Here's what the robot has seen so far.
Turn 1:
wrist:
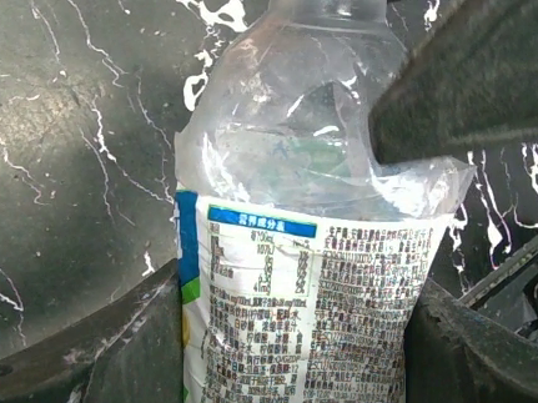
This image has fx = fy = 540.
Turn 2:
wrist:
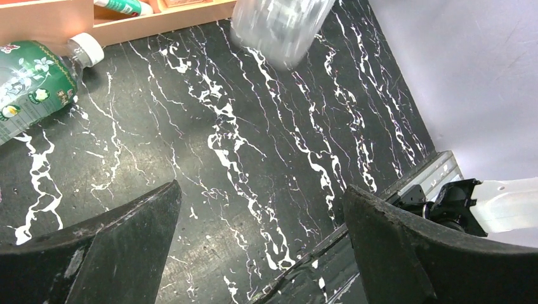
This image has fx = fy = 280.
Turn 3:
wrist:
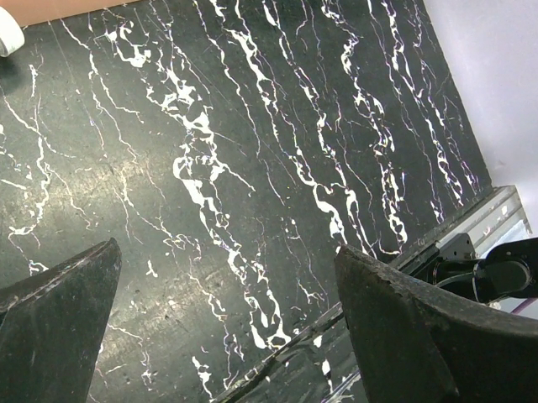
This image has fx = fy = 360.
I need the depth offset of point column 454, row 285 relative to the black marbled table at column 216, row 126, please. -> Point column 454, row 285 sits 122mm further back.
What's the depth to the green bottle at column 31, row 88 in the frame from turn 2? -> Maybe 231mm.
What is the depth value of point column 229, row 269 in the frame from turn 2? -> About 343mm from the camera.
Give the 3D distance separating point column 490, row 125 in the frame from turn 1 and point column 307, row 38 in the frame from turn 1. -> Estimated: 38mm.
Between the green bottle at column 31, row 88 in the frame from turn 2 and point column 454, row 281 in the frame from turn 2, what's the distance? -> It's about 307mm.
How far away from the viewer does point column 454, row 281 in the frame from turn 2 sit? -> It's roughly 60mm from the lens.
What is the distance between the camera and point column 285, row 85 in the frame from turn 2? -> About 461mm.
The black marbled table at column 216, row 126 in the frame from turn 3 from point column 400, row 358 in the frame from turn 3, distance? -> It's about 310mm.
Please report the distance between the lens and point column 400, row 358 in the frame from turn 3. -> The depth is 94mm.
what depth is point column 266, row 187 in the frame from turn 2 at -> Roughly 398mm from the viewpoint.
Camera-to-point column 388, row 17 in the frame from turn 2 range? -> About 666mm.
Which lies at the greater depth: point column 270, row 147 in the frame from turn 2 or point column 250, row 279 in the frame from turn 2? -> Point column 270, row 147 in the frame from turn 2 is farther.
